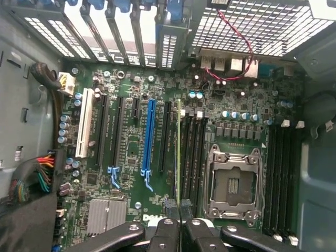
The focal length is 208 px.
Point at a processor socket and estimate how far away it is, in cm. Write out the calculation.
Pixel: (233, 183)
Endpoints: (231, 218), (237, 153)
Span in pixels = sqrt((237 - 231)^2 + (218 - 153)^2) = 65 px
Physical span: about 8.4 cm
Depth = focal length * physical span / span in pixels = 208 * 8.4 / 65 = 26.9 cm
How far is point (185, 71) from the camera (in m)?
0.279
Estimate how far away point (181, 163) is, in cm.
26.8
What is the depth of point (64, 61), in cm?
26.9
